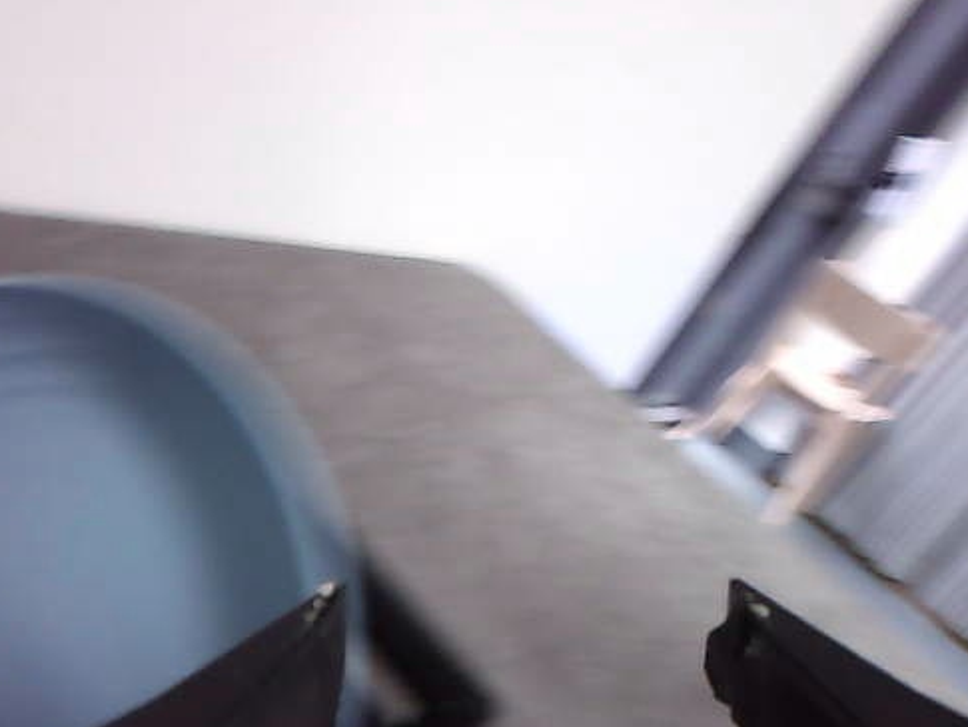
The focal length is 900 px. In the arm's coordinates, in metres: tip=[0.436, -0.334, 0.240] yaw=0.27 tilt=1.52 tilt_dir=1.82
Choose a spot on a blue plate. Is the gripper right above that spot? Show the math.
Blue plate: at (64, 528)
Spot straight below the gripper: below the picture
Gap right in the picture ≈ -0.089 m
Gap up in the picture ≈ 0.098 m
Picture right, in the arm's axes = (cos(yaw), sin(yaw)) = (cos(0.27), sin(0.27)) = (0.964, 0.267)
Picture up, in the arm's axes = (-sin(yaw), cos(yaw)) = (-0.267, 0.964)
Move = gap right × picture right + gap up × picture up = -0.089 × (0.964, 0.267) + 0.098 × (-0.267, 0.964) = (-0.112, 0.071) m
Goal = tip + move = (0.436, -0.334) + (-0.112, 0.071) = (0.324, -0.263) m
Length of the move = √((-0.112)² + 0.071²) = 0.133 m
Lined up (within 0.02 m)? 0.133 ≥ 0.02, so no
